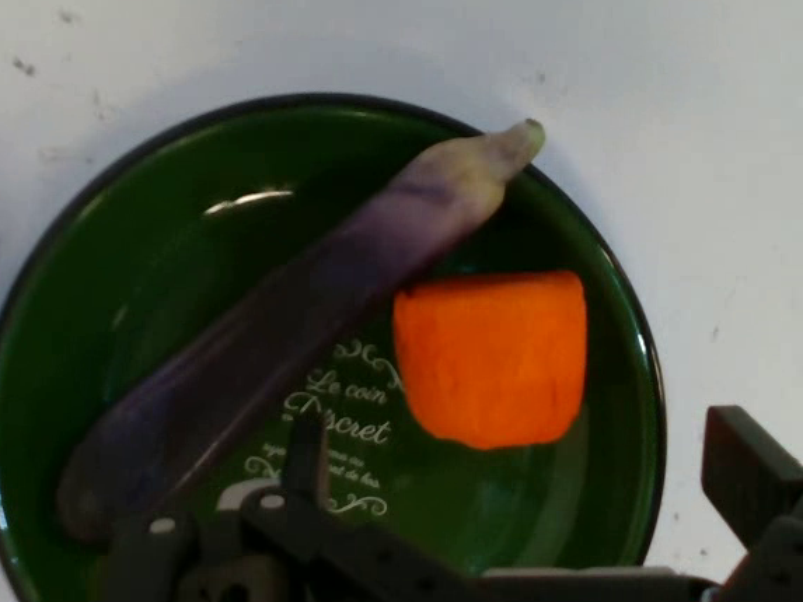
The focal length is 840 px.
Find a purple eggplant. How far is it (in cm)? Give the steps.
Position in the image: (285, 328)
Opposite edges: (62, 524), (507, 129)
Size in the image = sqrt((507 - 62)**2 + (524 - 129)**2) = 595 px
Actual size ~ 19.2 cm
Depth = focal length * actual size / size in the image = 840 * 19.2 / 595 = 27.1 cm
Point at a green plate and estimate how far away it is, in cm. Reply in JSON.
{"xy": [76, 314], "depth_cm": 28.8}
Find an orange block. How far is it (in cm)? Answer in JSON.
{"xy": [492, 357], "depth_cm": 25.0}
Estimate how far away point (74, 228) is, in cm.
27.4
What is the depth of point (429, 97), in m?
0.31
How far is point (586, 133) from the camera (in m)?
0.31
